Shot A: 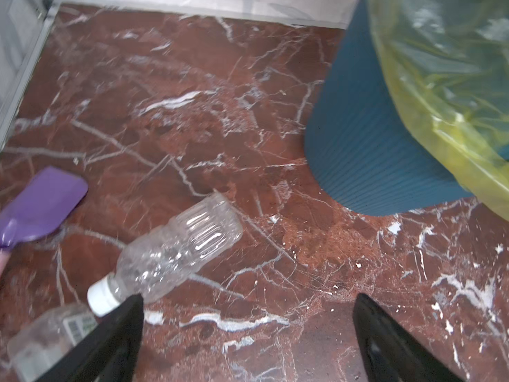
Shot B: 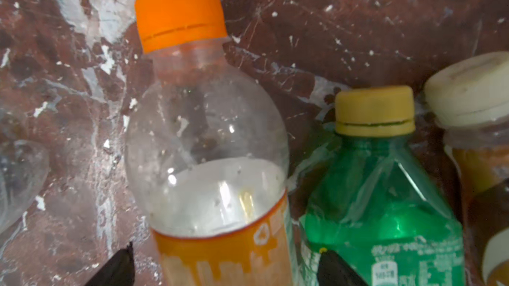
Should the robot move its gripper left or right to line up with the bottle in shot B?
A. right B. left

A.

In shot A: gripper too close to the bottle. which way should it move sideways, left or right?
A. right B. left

A.

